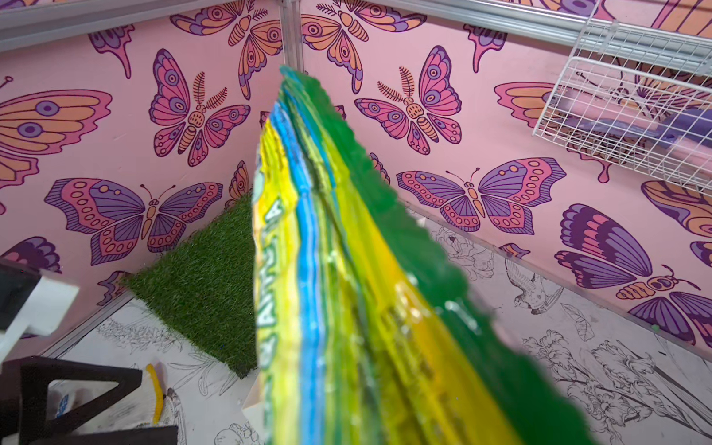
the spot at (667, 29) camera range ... 13.9 inches
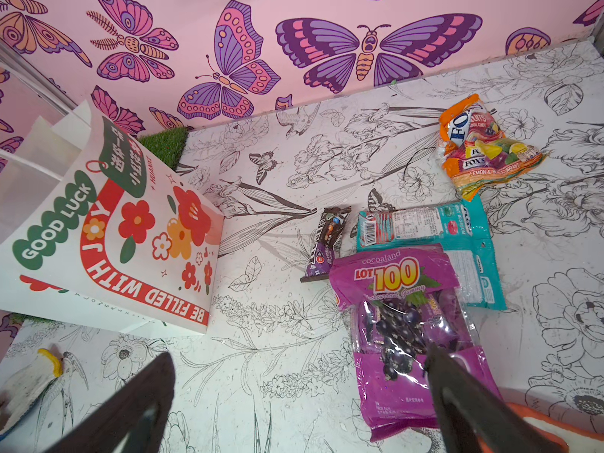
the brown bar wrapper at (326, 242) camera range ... 15.1 inches
